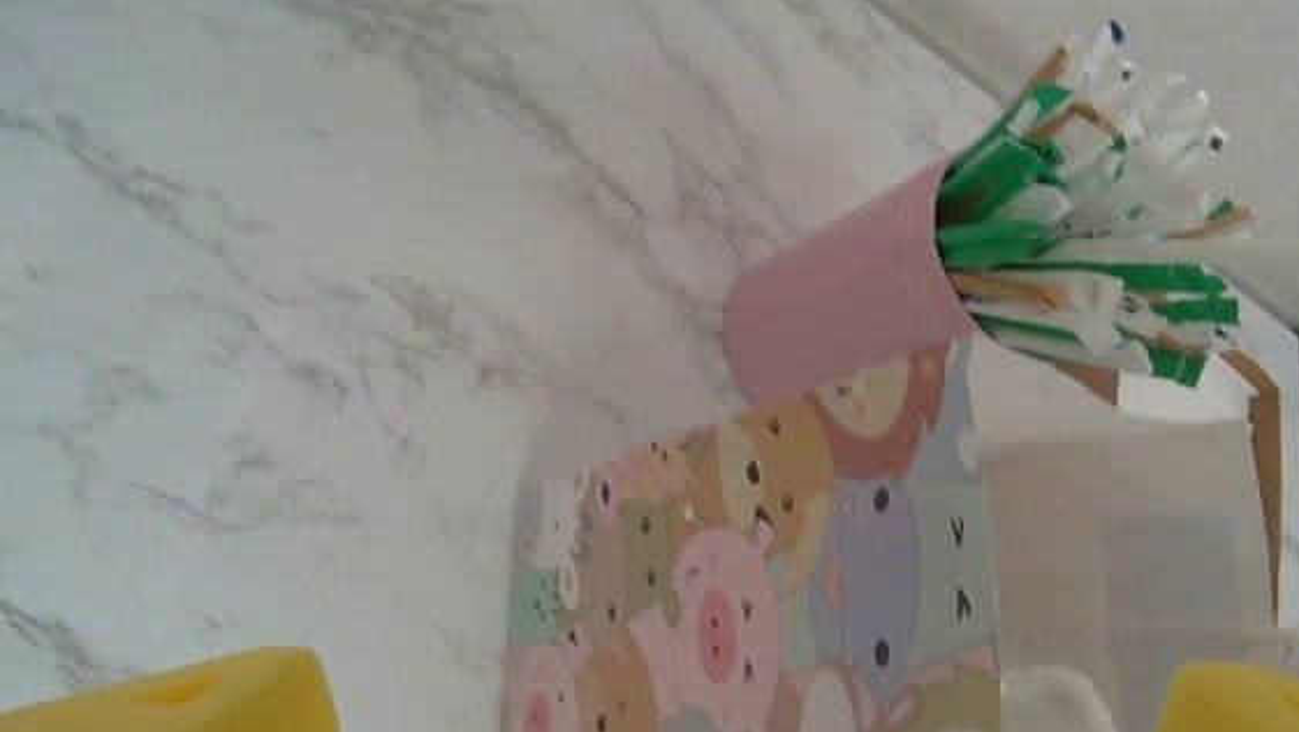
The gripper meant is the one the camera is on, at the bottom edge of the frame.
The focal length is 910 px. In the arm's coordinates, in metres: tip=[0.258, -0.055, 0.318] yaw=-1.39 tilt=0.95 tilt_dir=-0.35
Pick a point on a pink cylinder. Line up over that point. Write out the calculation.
Pink cylinder: at (857, 295)
Where the gripper would land: (273, 671)
Offset right in the image ≈ 0.199 m
Offset up in the image ≈ 0.168 m
Image right, in the arm's axes = (cos(yaw), sin(yaw)) = (cos(-1.39), sin(-1.39)) = (0.180, -0.984)
Image up, in the arm's axes = (-sin(yaw), cos(yaw)) = (0.984, 0.180)
Move = offset right × image right + offset up × image up = 0.199 × (0.180, -0.984) + 0.168 × (0.984, 0.180) = (0.201, -0.166) m
New position = tip + move = (0.258, -0.055) + (0.201, -0.166) = (0.459, -0.221) m
Distance to move = √(0.201² + (-0.166)²) = 0.261 m
Lined up to begin with (within 0.02 m)? 0.261 ≥ 0.02, so no
